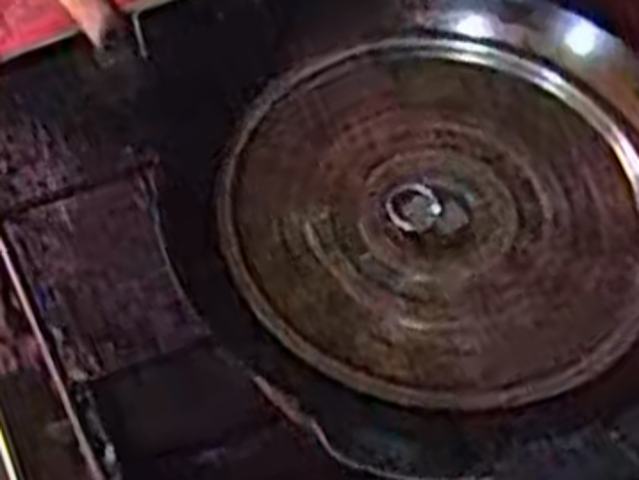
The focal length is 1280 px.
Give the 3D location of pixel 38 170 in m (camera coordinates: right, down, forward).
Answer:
(-0.227, -0.056, 1.023)

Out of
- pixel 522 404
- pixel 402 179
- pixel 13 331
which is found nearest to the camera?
pixel 522 404

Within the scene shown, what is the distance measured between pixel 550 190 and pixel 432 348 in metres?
0.127

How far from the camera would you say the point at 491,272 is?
77.7cm

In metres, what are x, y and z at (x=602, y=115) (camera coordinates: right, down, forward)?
(0.173, -0.077, 0.800)

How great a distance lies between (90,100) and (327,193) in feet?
1.054

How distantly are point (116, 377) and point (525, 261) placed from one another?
10.42 inches

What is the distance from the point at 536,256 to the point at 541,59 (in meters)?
0.129

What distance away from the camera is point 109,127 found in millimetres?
1032

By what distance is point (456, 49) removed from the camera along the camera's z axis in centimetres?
82.6

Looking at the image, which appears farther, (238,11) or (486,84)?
(238,11)

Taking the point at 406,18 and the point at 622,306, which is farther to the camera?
the point at 406,18

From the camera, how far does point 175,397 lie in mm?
816

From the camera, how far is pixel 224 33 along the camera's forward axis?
101.3cm

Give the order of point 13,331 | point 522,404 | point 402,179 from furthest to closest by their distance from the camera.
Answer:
point 13,331 → point 402,179 → point 522,404

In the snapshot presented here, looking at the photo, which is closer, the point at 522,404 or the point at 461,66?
the point at 522,404

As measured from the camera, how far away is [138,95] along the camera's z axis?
1032mm

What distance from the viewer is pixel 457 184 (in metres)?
0.801

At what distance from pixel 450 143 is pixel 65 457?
309 millimetres

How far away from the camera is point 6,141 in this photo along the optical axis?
3.363 feet

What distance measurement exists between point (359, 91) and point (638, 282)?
20.9 centimetres

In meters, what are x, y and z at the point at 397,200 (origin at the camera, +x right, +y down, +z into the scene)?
(0.048, -0.024, 0.799)

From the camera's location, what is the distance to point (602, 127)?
0.798 m
